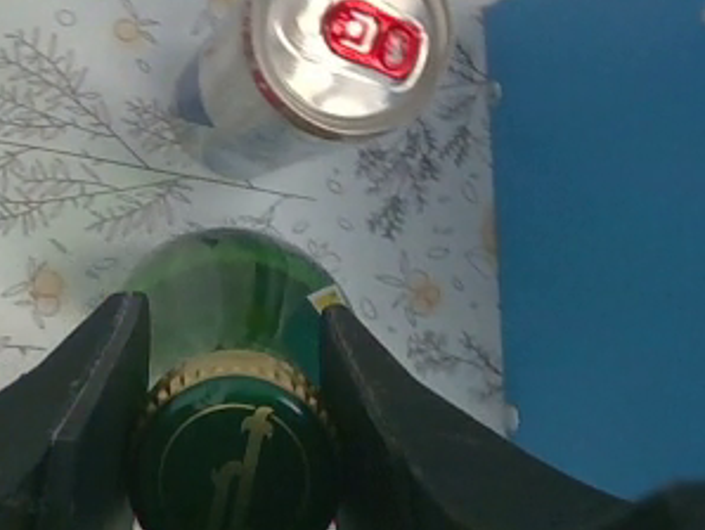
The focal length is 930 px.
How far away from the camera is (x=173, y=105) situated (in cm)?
33.4

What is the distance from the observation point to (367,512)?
68mm

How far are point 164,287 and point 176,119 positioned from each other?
0.19 meters

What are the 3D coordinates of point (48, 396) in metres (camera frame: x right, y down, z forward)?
(-0.033, 0.014, 0.097)

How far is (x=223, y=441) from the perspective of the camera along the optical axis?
0.11m

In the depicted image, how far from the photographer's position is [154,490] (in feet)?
0.36

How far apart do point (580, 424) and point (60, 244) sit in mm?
193

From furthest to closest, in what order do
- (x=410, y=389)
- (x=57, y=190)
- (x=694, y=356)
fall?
(x=57, y=190)
(x=694, y=356)
(x=410, y=389)

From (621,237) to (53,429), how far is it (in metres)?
0.25

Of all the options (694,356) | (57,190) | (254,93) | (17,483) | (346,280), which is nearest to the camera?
(17,483)

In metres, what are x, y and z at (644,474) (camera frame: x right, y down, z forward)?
(0.089, 0.064, 0.303)

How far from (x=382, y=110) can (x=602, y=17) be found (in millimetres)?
117

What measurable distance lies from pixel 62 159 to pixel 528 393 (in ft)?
0.64

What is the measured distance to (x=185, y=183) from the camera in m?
0.34

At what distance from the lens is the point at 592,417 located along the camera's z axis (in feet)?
1.08

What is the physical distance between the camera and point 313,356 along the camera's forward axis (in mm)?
116

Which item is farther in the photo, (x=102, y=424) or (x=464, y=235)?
(x=464, y=235)

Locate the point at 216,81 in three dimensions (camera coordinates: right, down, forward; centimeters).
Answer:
(-3.8, -5.1, 25.3)

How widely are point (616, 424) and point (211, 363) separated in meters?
0.23

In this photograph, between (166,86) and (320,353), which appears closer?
(320,353)

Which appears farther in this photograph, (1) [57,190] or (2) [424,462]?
(1) [57,190]

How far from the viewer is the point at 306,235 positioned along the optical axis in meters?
0.36

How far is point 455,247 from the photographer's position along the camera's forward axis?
0.38 meters
